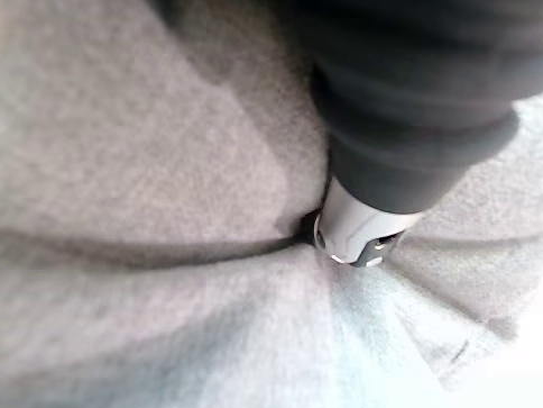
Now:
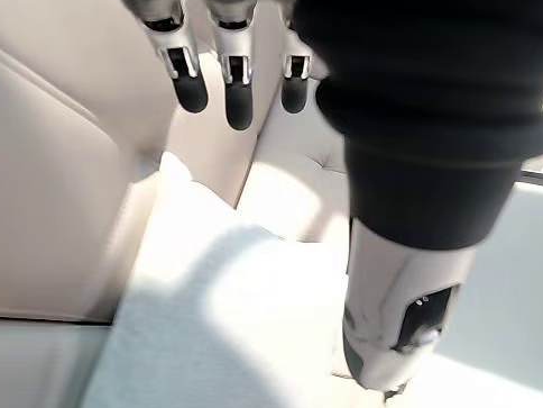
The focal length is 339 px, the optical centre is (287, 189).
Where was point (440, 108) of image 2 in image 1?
on the gripper
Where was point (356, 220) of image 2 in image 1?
on the gripper
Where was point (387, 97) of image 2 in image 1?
on the gripper
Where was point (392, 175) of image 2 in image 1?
on the gripper
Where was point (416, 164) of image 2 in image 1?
on the gripper
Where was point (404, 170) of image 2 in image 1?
on the gripper
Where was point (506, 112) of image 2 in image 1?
on the gripper
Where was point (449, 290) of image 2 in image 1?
on the gripper
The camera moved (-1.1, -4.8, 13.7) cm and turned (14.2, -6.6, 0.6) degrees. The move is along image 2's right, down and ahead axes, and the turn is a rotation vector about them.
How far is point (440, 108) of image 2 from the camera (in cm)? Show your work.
Same point in image 1: it moves with the camera, so can't triangulate
Depth by eye ≈ 6.1 cm
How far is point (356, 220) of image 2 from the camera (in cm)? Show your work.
Same point in image 1: it moves with the camera, so can't triangulate
Depth by eye ≈ 9.1 cm
